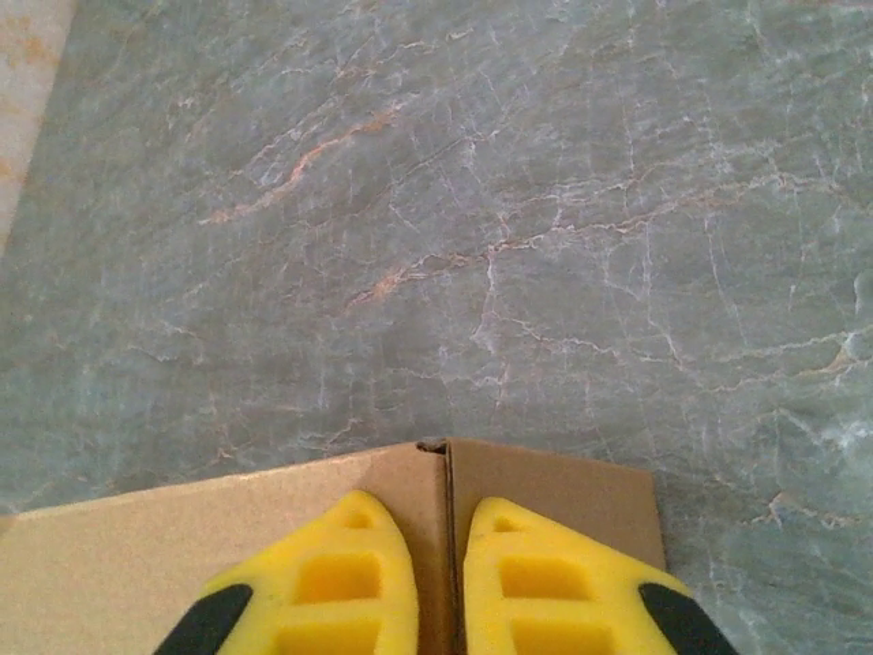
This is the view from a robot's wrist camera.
on the wrist cam picture how far up or down is the box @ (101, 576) from where the fingers aim
Round it. Answer in a sentence.
The box is 5 cm down.
Which way to the box from the tool tip, left or right? Answer in a sentence.
I'd say left.
